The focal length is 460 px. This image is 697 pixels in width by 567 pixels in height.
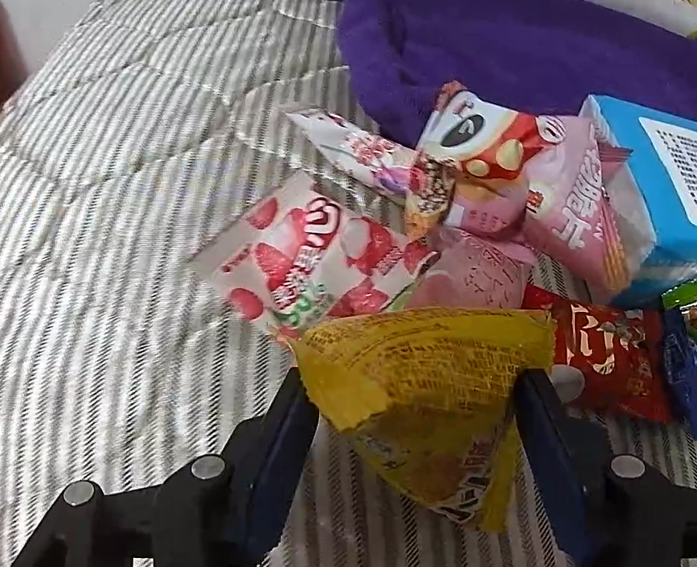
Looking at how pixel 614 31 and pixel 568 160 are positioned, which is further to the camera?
pixel 614 31

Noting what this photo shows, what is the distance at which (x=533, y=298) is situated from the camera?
0.556 ft

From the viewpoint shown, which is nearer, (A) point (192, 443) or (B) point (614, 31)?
(A) point (192, 443)

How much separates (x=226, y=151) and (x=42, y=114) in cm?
14.2

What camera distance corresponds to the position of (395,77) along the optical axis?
19.0 centimetres

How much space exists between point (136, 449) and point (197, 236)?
92mm

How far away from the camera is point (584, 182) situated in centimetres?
13.3

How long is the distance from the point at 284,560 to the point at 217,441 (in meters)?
0.04

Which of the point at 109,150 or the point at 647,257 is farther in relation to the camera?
the point at 109,150

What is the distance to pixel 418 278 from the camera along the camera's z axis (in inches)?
6.30

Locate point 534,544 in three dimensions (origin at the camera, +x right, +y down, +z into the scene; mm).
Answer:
(61, 92, 131)

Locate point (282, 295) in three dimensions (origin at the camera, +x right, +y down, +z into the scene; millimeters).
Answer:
(-23, 4, 161)

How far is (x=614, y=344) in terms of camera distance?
0.482 feet

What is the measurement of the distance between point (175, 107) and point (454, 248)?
0.590 ft

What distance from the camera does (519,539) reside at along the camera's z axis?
5.19 inches

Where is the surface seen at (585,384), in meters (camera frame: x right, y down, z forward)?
(0.083, 0.037, 0.145)

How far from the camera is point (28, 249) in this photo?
18.0cm

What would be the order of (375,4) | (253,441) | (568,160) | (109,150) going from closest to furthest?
(253,441), (568,160), (109,150), (375,4)

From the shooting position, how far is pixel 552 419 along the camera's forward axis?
82 millimetres

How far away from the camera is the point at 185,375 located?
15.7 cm

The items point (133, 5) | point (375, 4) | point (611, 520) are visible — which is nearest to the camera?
point (611, 520)

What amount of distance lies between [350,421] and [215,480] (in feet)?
0.10

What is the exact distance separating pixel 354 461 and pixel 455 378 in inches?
2.76
